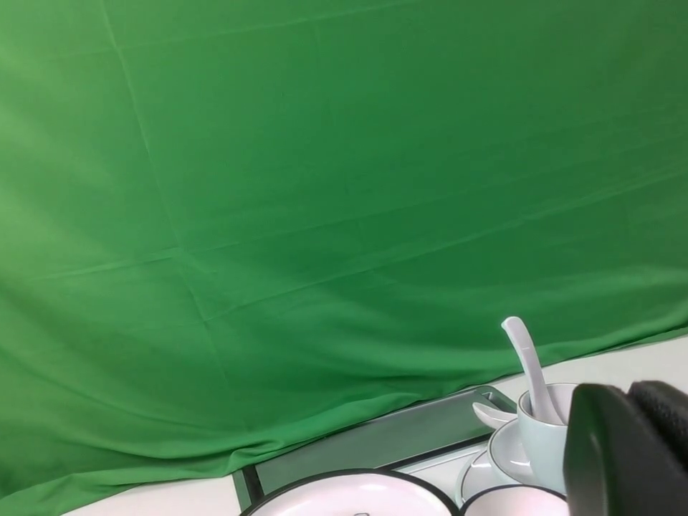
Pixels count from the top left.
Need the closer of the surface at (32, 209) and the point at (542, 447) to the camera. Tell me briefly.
The point at (542, 447) is closest.
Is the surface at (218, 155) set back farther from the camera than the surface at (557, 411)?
Yes
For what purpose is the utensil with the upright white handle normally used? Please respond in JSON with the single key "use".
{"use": "scooping, stirring or eating food and liquids"}
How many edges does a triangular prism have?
Nine edges
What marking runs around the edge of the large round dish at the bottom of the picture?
A dark rim line
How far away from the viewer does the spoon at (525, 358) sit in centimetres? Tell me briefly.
About 50.5 cm from the camera.
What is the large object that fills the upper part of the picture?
It is a green cloth hung as a backdrop.
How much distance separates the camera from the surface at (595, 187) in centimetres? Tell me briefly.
That's 75.3 cm.
